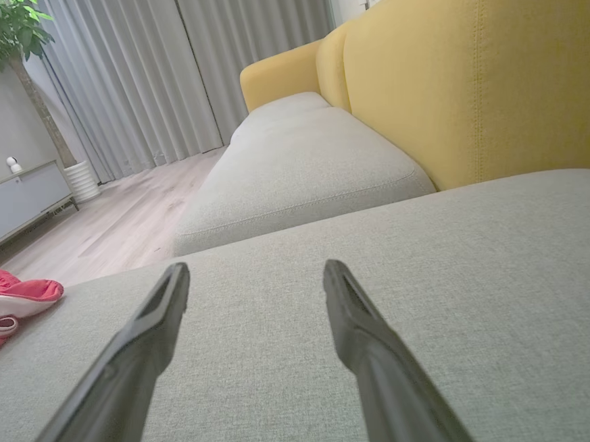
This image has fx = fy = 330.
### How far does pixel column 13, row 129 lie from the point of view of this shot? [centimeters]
271.8 cm.

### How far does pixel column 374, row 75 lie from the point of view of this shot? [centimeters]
107.4 cm.

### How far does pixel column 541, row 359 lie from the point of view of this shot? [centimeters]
21.4 cm.

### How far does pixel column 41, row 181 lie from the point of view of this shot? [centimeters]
257.5 cm.

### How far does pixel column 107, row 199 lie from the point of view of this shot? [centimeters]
303.1 cm.

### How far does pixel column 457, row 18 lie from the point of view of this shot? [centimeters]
54.3 cm.

